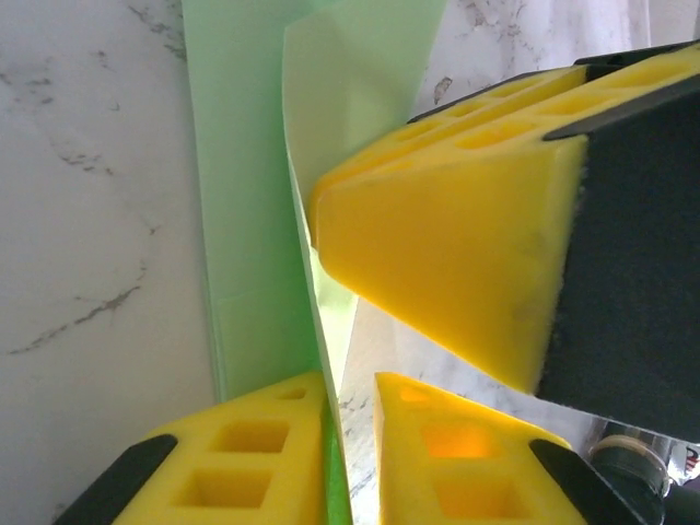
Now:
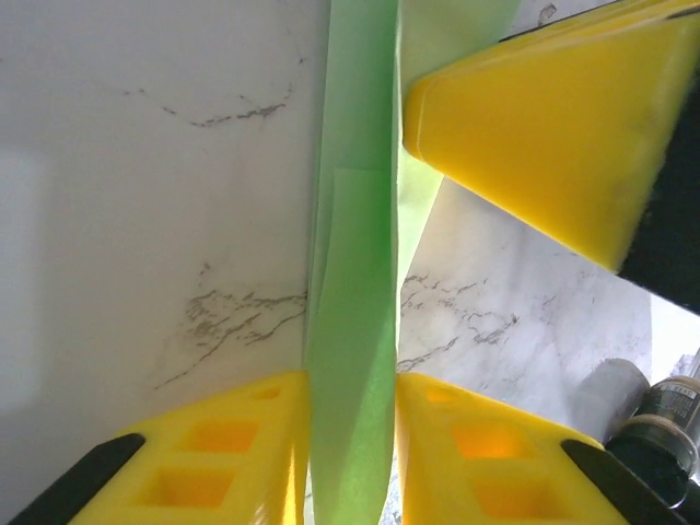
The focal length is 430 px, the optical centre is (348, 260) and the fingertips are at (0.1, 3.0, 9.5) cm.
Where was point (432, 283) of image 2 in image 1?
[362, 402]
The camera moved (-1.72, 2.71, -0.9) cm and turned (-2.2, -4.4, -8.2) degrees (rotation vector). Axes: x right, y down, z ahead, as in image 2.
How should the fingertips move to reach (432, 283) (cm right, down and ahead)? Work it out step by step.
In image 1: (362, 402)
Lens distortion: small
Without the rotation = (362, 402) rotated by (2.2, 4.4, 8.2) degrees = (376, 387)
Shift in y = 387 − 283 = 104 px
Pixels from centre = 387 − 260 = 127 px
Depth = (focal length × move down − pixels from centre × move ahead) ÷ shift = (430 × 2.71 − 127 × (-0.9)) ÷ 104 = (1165.3 − (-114.3)) ÷ 104 = 1279.6 ÷ 104 = 12.3 cm
Right of the camera = (x − centre x) × depth ÷ focal length = (432 − 348) × 12.3 ÷ 430 = 2.4 cm
Down from the camera = (y − centre y) × depth ÷ focal length = (283 − 260) × 12.3 ÷ 430 = 0.7 cm
From the fingertips = (right, down, depth) − fingertips = (2.4, 0.7, 12.3) − (0.1, 3.0, 9.5) = (2.3, -2.3, 2.8) cm
If I closed now, would that point be between the fingertips? no
